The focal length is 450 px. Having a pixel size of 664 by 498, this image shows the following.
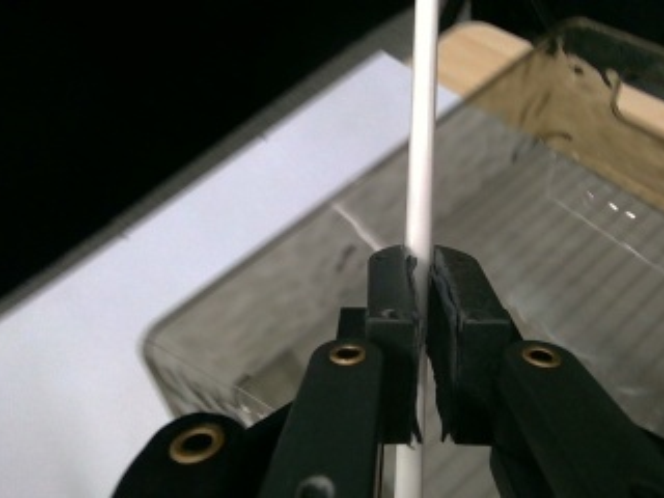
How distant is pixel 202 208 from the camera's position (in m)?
0.331

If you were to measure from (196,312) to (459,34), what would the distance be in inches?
12.49

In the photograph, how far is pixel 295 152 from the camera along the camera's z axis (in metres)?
0.336

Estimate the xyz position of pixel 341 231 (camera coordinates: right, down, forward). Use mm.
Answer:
(5, -9, 221)

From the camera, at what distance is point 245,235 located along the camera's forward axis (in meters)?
0.307

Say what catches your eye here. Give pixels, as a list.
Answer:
- white chopstick (422, 125)

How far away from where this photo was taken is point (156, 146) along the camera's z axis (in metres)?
0.979

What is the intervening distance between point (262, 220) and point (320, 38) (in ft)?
2.858

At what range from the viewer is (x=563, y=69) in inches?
9.46

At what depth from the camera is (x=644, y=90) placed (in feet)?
0.697

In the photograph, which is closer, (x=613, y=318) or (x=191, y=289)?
(x=613, y=318)

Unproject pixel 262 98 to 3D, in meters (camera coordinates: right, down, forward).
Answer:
(-0.156, -0.345, 1.050)

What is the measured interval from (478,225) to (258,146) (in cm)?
18.1

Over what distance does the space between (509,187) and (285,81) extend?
0.893 m

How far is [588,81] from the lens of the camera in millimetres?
236

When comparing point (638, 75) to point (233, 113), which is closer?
point (638, 75)

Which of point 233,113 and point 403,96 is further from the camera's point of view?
point 233,113

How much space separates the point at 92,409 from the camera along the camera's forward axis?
10.62 inches
